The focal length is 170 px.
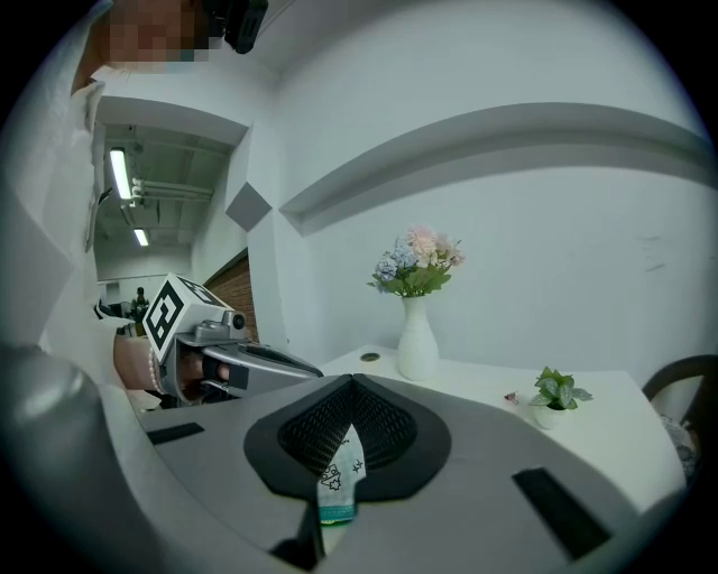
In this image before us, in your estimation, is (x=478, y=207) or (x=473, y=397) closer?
(x=473, y=397)

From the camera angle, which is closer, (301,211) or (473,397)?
(473,397)

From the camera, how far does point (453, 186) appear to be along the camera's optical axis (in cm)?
49.4

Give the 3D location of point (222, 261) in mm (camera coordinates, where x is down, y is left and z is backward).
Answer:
(-331, 1487, -1607)

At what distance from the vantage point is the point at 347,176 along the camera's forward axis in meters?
0.642

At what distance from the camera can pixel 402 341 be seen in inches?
15.40

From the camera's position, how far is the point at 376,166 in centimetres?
59.3

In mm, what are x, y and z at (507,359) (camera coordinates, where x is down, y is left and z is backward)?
(237, -528, -447)

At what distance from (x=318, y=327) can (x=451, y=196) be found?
89.7cm

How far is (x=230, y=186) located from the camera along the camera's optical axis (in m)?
0.839

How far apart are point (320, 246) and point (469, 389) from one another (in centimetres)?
85.6

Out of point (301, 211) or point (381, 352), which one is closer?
point (381, 352)

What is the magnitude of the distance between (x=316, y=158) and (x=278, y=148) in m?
0.437

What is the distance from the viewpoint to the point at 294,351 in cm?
85.7

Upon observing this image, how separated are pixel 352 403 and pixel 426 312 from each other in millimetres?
572

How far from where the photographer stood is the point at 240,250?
1.268m

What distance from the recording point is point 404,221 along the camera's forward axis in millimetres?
614
